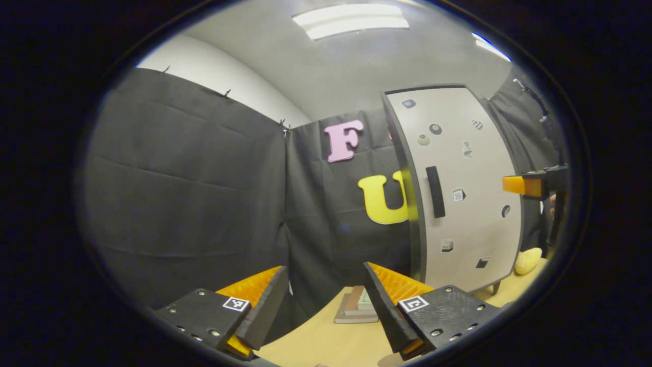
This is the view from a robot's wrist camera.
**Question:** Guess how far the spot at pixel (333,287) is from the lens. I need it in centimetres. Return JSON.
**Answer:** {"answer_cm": 45.9}

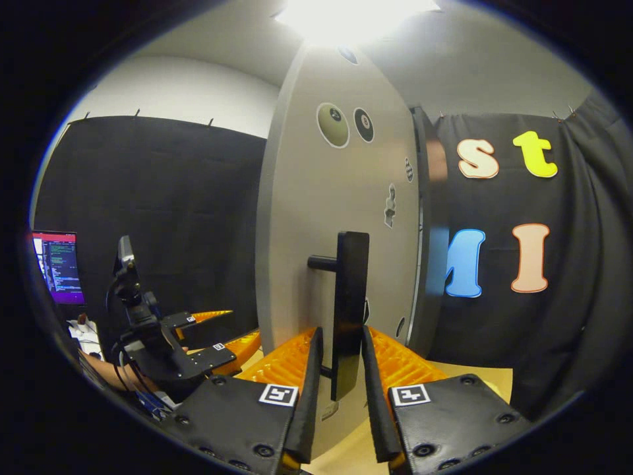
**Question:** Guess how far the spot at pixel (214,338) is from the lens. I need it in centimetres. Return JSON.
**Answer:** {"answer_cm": 74.1}

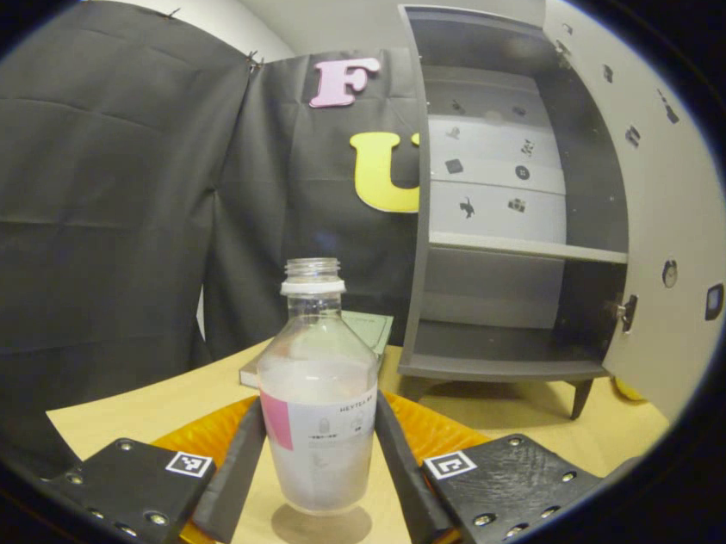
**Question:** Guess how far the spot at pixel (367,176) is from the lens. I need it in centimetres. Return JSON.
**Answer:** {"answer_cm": 83.5}

